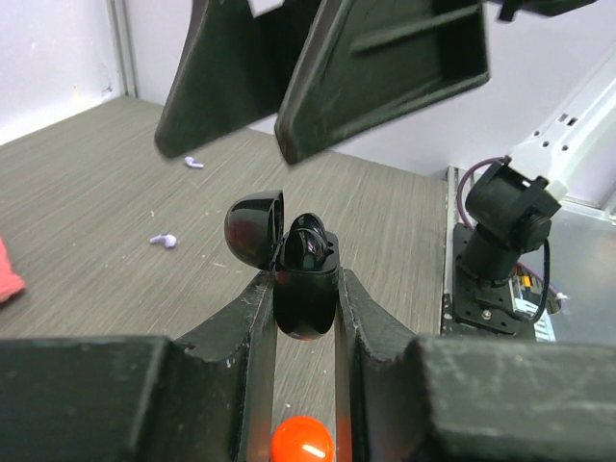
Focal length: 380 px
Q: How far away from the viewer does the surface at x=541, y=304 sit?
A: 421 mm
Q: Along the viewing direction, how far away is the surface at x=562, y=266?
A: 541 mm
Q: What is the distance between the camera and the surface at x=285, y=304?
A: 115 mm
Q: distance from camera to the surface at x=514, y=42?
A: 596 mm
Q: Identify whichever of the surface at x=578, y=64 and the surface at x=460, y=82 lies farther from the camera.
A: the surface at x=578, y=64
